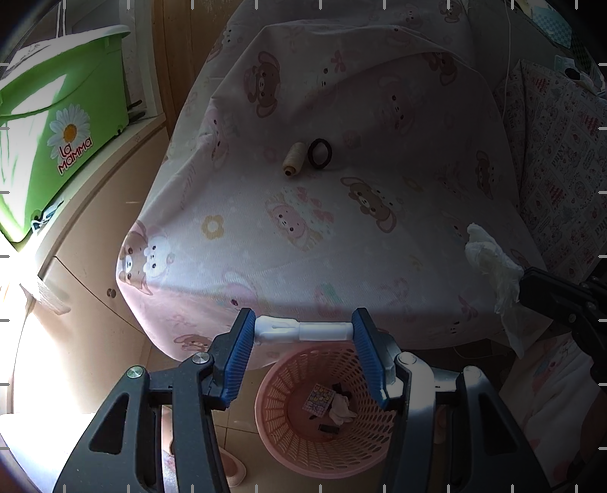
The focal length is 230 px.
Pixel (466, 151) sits 28 cm from the camera.
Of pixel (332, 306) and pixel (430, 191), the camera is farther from pixel (430, 191).
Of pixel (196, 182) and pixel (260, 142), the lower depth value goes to pixel (196, 182).
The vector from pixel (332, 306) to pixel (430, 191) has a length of 24 cm.
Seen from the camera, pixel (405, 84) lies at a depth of 21 cm.
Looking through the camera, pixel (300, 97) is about 26 cm away.
